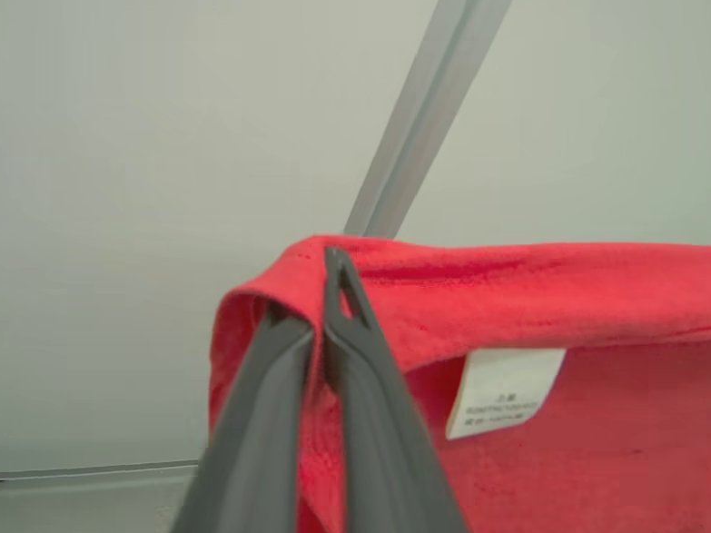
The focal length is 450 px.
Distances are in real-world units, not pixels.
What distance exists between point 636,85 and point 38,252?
2.294 feet

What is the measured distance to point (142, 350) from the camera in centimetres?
53.1

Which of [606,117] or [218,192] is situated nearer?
[218,192]

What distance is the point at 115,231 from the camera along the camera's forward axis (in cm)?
42.6

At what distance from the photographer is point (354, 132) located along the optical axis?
461 millimetres

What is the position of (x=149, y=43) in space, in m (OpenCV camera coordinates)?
(-0.170, -0.186, 0.340)

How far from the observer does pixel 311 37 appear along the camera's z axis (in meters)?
0.389

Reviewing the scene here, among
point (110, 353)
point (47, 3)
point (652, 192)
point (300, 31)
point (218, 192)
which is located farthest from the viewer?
point (652, 192)

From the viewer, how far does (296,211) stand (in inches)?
19.33

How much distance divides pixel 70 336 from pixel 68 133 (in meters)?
0.246

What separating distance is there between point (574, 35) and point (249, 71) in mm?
352

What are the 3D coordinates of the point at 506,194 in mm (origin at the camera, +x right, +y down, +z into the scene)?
(192, -93, 594)

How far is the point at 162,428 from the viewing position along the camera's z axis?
627 mm

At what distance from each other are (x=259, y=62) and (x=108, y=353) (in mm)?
384

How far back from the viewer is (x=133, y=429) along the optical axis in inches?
23.92

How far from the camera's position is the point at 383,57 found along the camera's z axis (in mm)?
427

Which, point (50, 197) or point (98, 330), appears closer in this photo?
point (50, 197)

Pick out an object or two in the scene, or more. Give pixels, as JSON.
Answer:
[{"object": "white care label", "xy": [505, 388]}]
